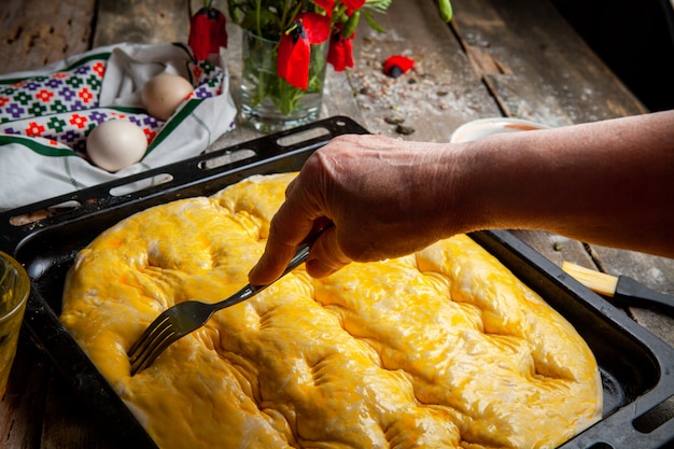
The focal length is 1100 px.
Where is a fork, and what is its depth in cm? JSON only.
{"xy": [197, 314], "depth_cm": 71.8}
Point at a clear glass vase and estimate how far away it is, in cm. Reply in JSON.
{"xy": [275, 89], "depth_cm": 101.3}
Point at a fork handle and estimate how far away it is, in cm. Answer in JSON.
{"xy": [290, 267], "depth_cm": 70.8}
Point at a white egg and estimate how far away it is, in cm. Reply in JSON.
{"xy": [116, 144], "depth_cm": 93.8}
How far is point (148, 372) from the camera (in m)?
0.711
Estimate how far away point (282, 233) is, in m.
0.691
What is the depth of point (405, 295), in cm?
77.0
